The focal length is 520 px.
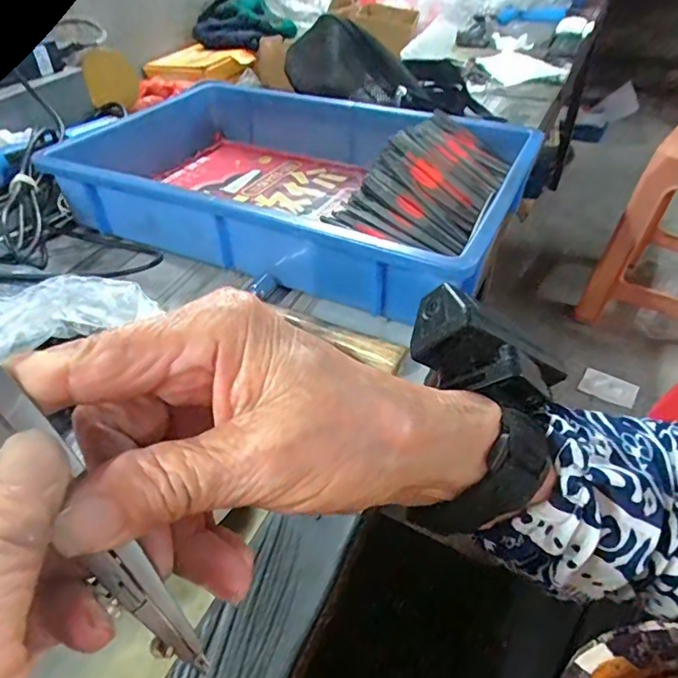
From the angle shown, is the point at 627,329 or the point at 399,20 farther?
the point at 627,329

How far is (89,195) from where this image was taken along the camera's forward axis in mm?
493

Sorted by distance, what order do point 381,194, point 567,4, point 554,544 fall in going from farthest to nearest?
point 567,4, point 381,194, point 554,544

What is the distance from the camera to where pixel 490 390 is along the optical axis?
208 millimetres

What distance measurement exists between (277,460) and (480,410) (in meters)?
0.09

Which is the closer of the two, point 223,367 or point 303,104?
point 223,367

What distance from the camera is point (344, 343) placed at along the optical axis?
395 mm

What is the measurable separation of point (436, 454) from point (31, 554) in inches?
4.41

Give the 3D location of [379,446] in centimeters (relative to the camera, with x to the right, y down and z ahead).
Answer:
(1.2, 3.1, 15.2)

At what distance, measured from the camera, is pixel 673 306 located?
1.32 meters

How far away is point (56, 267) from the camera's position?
50.6 centimetres

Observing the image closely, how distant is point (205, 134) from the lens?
0.68m

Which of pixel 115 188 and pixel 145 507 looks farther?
pixel 115 188

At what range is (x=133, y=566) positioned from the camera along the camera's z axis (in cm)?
14.0

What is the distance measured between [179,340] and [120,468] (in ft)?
0.12

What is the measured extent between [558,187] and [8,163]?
6.241 feet

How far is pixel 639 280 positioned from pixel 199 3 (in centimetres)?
151.5

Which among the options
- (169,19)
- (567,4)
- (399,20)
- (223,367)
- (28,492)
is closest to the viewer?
(28,492)

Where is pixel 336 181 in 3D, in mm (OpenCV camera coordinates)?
(-3, -189, 627)

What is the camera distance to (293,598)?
9.95 inches

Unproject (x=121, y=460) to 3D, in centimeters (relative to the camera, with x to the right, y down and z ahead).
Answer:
(-5.5, 3.1, 13.3)

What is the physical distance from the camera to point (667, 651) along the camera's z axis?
0.33 m

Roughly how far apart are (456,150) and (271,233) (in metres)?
0.22
